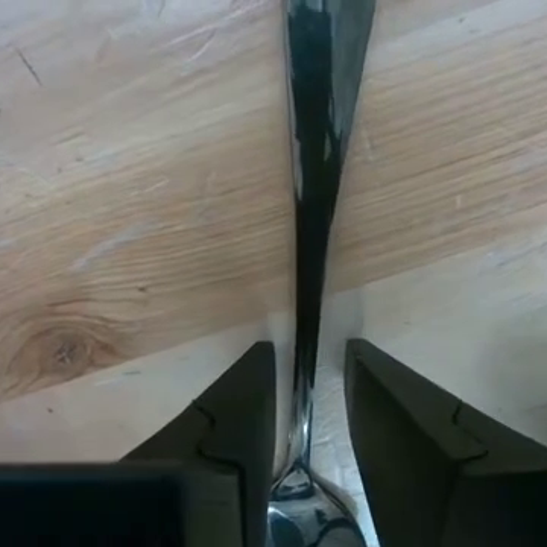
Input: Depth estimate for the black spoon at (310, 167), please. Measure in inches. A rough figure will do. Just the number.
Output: 4
